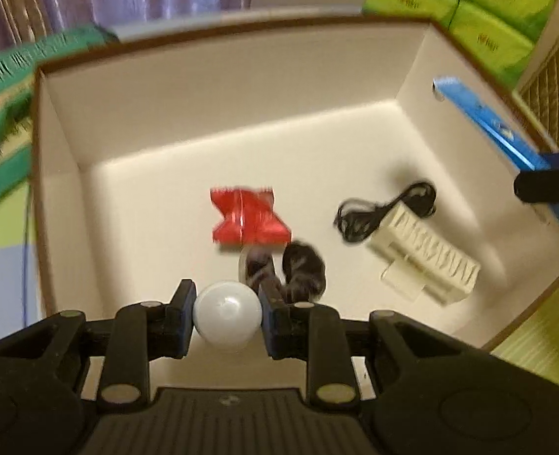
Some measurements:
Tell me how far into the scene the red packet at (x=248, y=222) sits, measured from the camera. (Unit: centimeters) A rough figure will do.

25 cm

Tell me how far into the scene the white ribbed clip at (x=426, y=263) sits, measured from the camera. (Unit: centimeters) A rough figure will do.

25 cm

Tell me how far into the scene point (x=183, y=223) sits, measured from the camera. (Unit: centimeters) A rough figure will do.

28 cm

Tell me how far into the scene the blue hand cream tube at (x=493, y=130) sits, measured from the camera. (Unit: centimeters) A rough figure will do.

18 cm

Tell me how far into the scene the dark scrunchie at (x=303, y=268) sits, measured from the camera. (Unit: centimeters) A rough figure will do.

24 cm

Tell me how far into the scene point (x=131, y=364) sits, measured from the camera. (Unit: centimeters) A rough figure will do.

7 cm

